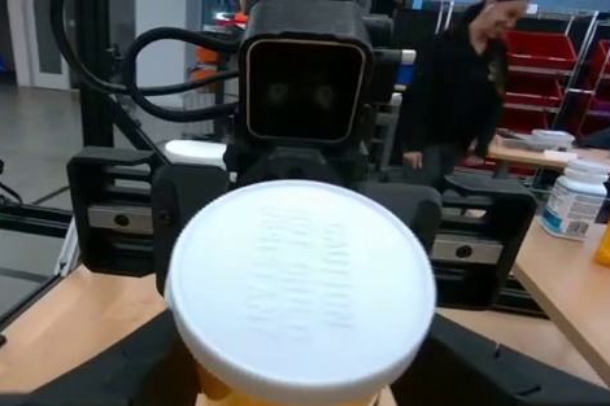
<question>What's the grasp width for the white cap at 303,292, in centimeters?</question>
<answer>My estimate is 4.4 centimeters.</answer>
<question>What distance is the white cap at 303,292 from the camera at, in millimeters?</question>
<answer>The white cap at 303,292 sits about 71 millimeters away.</answer>
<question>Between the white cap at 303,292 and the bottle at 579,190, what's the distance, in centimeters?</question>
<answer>Looks like 51.4 centimeters.</answer>
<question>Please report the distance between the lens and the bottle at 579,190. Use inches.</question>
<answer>Looks like 17.5 inches.</answer>
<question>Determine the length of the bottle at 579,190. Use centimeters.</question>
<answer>I make the bottle at 579,190 about 8.7 centimeters.</answer>
